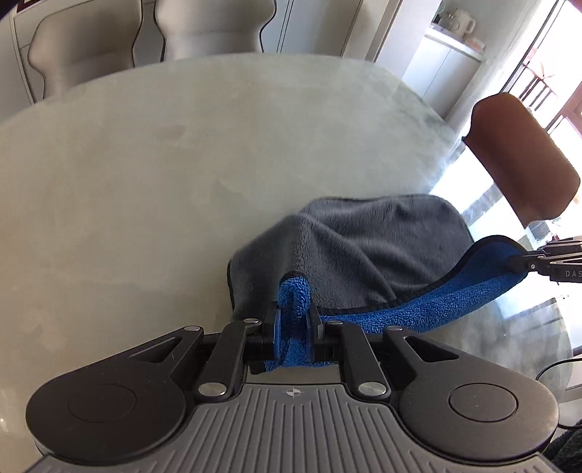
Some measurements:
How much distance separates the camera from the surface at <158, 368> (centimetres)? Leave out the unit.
6.4
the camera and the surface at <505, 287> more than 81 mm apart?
Yes
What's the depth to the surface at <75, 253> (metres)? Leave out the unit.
0.204
